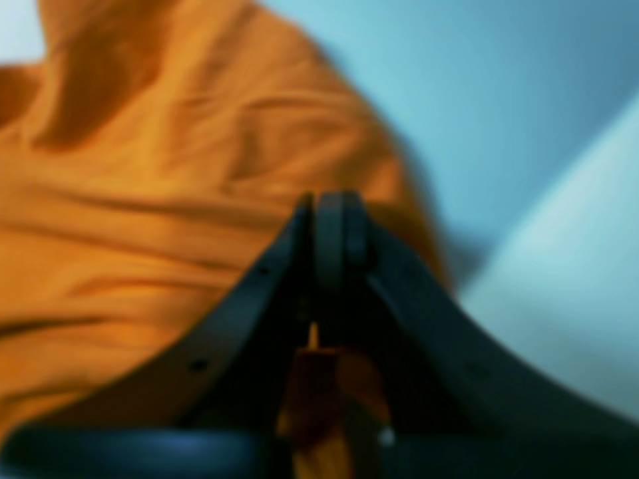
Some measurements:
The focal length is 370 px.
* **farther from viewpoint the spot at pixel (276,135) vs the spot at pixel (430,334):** The spot at pixel (276,135).
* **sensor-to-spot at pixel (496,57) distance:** 12 cm.
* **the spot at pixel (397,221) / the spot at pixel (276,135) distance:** 5 cm.
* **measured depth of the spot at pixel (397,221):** 12 cm.
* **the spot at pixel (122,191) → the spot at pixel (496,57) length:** 14 cm.
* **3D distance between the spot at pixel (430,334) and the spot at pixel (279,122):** 9 cm.
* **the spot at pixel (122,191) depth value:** 14 cm.
